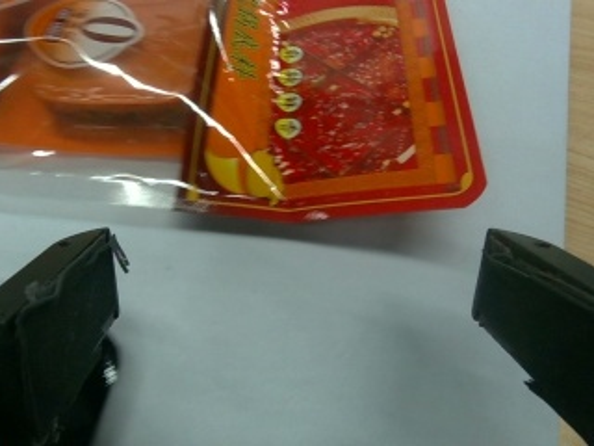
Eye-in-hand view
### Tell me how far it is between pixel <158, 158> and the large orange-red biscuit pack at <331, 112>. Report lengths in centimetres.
6.2 cm

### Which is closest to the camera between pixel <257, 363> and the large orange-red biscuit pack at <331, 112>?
Pixel <257, 363>

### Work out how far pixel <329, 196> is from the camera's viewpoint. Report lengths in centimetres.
13.1 cm

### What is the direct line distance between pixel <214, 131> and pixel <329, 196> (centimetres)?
4.4 cm

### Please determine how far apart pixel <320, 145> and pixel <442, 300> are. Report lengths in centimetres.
6.2 cm

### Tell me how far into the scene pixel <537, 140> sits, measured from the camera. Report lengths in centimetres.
15.6 cm

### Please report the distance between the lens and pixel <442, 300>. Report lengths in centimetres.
12.6 cm

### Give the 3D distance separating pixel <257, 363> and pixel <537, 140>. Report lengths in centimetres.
12.9 cm

